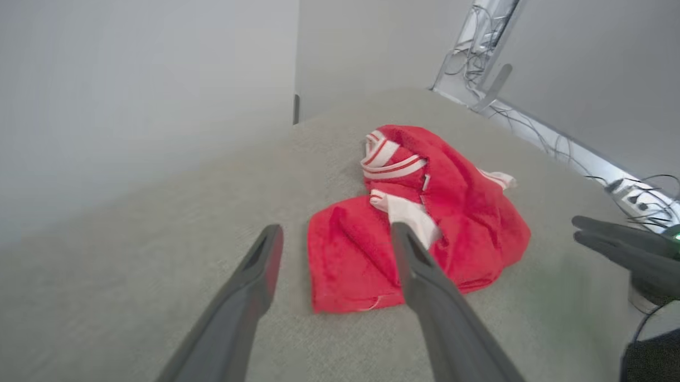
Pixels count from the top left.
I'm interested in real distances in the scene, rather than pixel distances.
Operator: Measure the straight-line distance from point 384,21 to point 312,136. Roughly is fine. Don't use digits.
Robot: sixty-six centimetres
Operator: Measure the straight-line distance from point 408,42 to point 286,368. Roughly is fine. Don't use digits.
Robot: one hundred eleven centimetres
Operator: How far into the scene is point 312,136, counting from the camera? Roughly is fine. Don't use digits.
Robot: forty-two centimetres
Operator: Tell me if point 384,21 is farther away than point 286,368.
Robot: yes
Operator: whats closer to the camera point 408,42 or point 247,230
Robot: point 247,230
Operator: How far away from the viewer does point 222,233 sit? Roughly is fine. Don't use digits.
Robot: twenty-six centimetres
